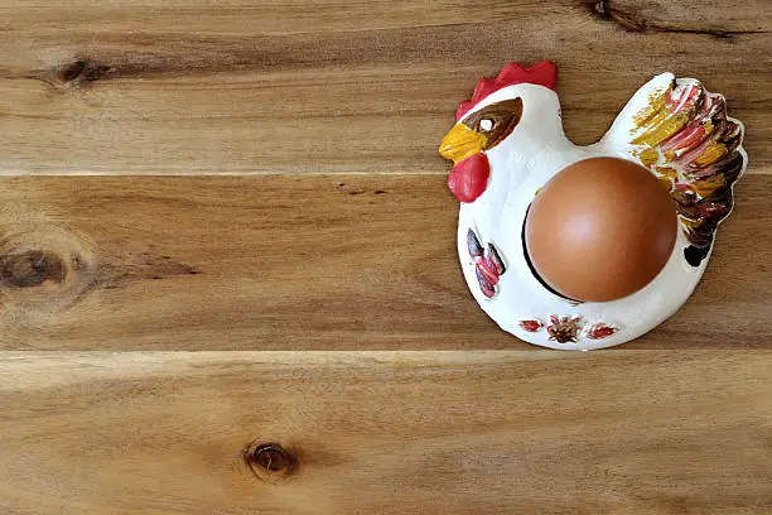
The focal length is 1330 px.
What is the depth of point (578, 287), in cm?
37.6
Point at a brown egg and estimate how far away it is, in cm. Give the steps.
Position in the image: (601, 230)
Opposite edges: (532, 264), (669, 195)
Apparent size = √((669 - 532)² + (264 - 195)²) = 153 px
Actual size ≈ 4.2 cm
Depth = focal length · actual size / apparent size = 1330 · 4.2 / 153 = 36.5 cm
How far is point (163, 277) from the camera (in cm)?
45.0
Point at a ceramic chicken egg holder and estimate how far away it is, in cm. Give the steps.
Position in the image: (541, 153)
Opposite edges: (458, 236), (741, 148)
Apparent size = √((741 - 458)² + (236 - 148)²) = 296 px
Actual size ≈ 9.5 cm
Depth = focal length · actual size / apparent size = 1330 · 9.5 / 296 = 42.7 cm
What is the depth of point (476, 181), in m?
0.420
